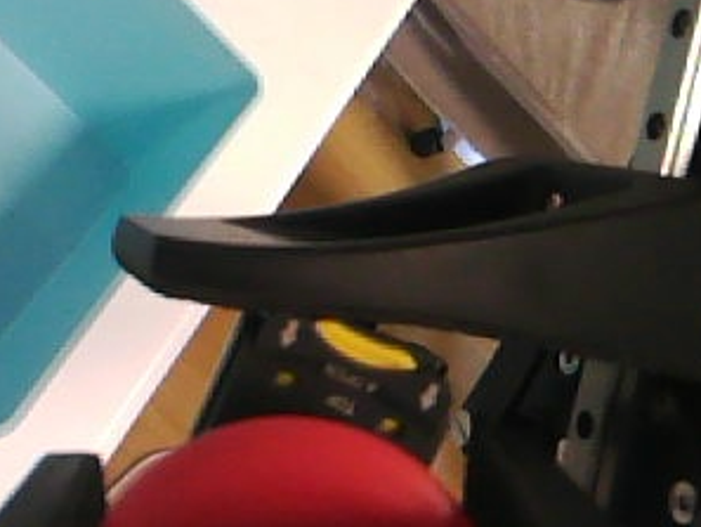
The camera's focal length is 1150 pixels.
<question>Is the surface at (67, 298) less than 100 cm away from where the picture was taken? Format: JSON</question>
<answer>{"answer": true}</answer>
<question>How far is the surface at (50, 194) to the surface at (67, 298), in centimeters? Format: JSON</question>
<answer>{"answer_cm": 10.8}</answer>
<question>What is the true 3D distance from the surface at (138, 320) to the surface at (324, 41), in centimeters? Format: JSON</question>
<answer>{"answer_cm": 27.8}</answer>
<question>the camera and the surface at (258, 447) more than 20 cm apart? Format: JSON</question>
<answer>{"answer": false}</answer>
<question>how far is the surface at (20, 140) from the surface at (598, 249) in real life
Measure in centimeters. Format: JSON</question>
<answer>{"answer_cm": 44.7}</answer>
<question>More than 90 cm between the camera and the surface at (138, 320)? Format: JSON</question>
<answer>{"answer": false}</answer>
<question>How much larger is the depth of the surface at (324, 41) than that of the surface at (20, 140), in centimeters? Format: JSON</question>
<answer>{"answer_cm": 20.3}</answer>
